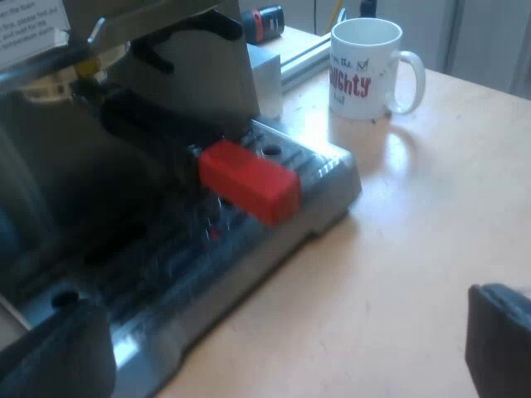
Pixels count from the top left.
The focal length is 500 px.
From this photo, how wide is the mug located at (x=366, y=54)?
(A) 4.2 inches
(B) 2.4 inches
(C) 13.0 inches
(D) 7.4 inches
(A) 4.2 inches
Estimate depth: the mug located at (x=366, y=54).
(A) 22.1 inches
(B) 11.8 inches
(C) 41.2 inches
(A) 22.1 inches
